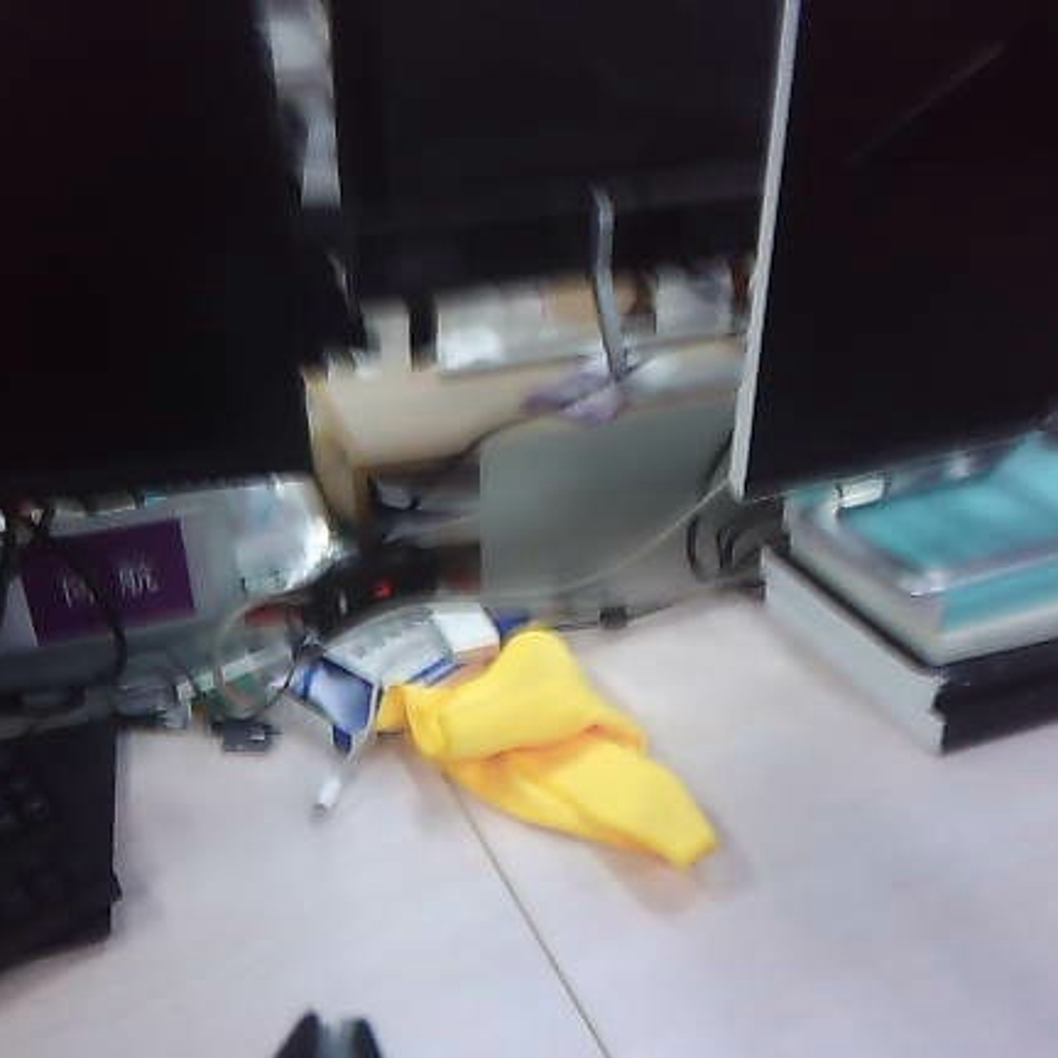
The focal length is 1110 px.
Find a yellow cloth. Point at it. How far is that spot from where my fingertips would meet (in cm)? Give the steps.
Where the fingertips would meet: at (333, 1036), depth ≈ 9.5 cm
Yellow cloth: at (522, 733), depth ≈ 72.8 cm
Forward = object depth − fingertip depth = 72.8 − 9.5 = 63.3 cm
Right of the fingertips ≈ 6.2 cm
Down from the fingertips ≈ 5.6 cm
Straight-line distance = √(forward² + right² + down²) = √(63.3² + 6.2² + 5.6²) = 63.8 cm
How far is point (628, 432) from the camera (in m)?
0.891
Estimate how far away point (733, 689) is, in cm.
84.6
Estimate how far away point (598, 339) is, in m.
1.091
